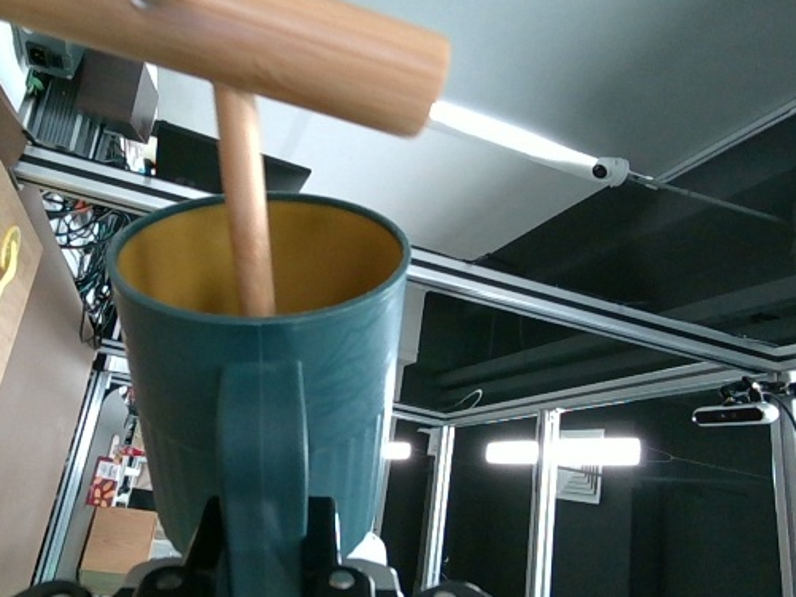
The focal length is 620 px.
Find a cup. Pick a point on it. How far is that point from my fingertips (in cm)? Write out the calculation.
Where the fingertips would meet: pixel (269, 531), depth ≈ 16.4 cm
Cup: pixel (262, 412), depth ≈ 12.6 cm
Forward = object depth - fingertip depth = 12.6 - 16.4 = -3.8 cm
Right of the fingertips ≈ 0.1 cm
Down from the fingertips ≈ -3.9 cm
Total distance = sqrt(forward^2 + right^2 + down^2) = sqrt((-3.8)^2 + 0.1^2 + (-3.9)^2) = 5.4 cm
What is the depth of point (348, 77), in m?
0.130
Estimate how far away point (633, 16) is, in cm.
253.2
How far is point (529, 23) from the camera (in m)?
2.663
